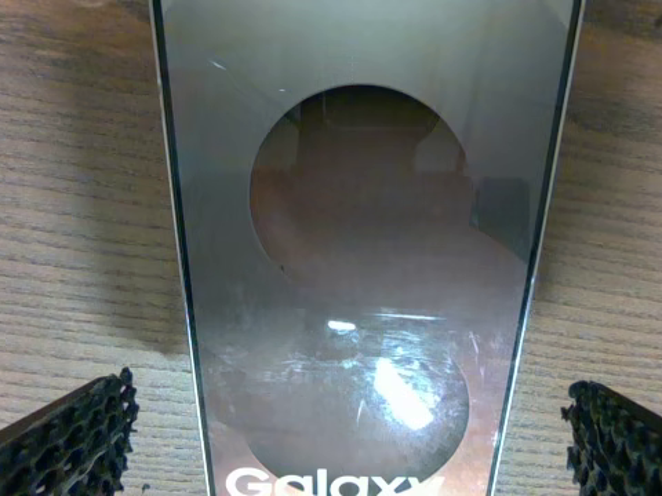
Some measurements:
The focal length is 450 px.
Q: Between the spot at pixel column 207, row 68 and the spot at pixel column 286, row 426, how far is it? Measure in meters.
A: It's about 0.085 meters.
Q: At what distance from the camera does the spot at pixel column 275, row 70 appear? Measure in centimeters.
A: About 8.3 centimeters.
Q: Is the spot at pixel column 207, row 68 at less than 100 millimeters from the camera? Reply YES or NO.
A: YES.
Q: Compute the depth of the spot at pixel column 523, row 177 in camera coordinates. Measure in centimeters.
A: Estimated at 8.9 centimeters.
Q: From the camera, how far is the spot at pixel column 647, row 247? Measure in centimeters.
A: Its depth is about 10.5 centimeters.
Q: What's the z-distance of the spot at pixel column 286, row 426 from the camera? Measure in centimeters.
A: 11.4 centimeters from the camera.
